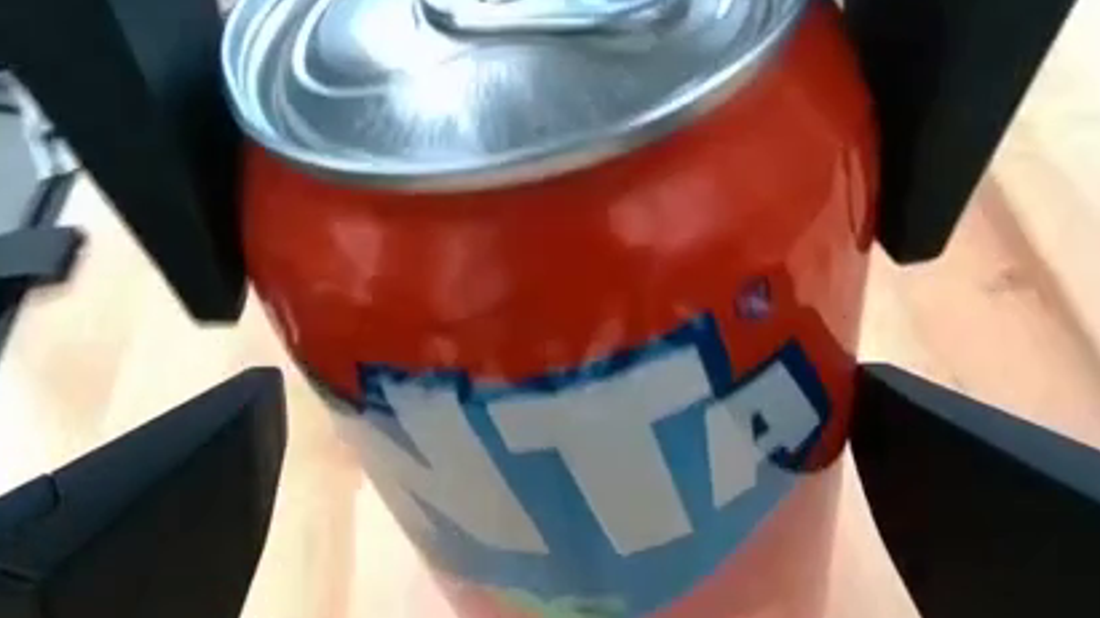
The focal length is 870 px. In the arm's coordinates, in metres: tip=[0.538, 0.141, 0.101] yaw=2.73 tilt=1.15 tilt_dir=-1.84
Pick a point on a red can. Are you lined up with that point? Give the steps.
Red can: at (550, 97)
Where the gripper would land if lowered vertically: (575, 396)
Error right in the picture ≈ 0.009 m, ignoring height (the point only appears left of the landing spot because of the viewpoint)
Error up in the picture ≈ -0.006 m, ignoring height (the point only appears above the landing spot because of the viewpoint)
Picture right, in the arm's axes = (cos(yaw), sin(yaw)) = (cos(2.73), sin(2.73)) = (-0.916, 0.400)
Picture up, in the arm's axes = (-sin(yaw), cos(yaw)) = (-0.400, -0.916)
Move = error right × picture right + error up × picture up = 0.009 × (-0.916, 0.400) + (-0.006) × (-0.400, -0.916) = (-0.006, 0.009) m
New position = tip + move = (0.538, 0.141) + (-0.006, 0.009) = (0.532, 0.150) m
Length of the move = √((-0.006)² + 0.009²) = 0.011 m
Lined up (within 0.02 m)? 0.011 < 0.02, so yes
